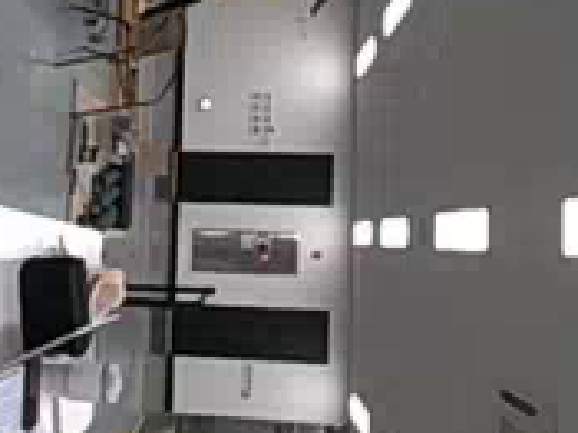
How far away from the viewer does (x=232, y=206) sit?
9.909 m

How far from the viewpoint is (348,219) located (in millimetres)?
9973

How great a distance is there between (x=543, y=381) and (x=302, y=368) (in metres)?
6.070

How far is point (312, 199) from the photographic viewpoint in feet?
32.656

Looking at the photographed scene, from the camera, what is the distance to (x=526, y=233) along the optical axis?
4319 millimetres

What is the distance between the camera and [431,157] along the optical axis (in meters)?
6.456

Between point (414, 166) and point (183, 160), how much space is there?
386.0 cm

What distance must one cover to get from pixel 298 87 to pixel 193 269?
2.876m

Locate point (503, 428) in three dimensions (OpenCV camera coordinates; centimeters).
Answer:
(121.8, 123.6, 454.5)

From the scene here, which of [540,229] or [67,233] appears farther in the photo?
[540,229]

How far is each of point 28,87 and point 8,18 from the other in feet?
1.473

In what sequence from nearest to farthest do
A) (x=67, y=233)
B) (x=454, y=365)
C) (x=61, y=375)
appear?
1. (x=61, y=375)
2. (x=67, y=233)
3. (x=454, y=365)

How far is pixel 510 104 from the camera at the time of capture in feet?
15.218

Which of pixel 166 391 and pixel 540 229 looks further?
pixel 166 391

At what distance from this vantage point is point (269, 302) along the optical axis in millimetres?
9908

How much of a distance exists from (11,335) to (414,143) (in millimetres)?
5914

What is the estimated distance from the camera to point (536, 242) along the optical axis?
4.178 metres

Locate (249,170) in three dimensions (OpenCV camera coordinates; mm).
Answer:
(-579, -640, 9904)

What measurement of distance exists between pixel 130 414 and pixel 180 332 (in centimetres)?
201.1

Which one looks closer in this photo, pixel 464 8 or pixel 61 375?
pixel 61 375

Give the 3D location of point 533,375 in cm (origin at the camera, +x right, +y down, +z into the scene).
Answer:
(126.5, 84.2, 415.6)

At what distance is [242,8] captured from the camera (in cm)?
976.7

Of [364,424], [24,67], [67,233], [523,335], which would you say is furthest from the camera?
[364,424]
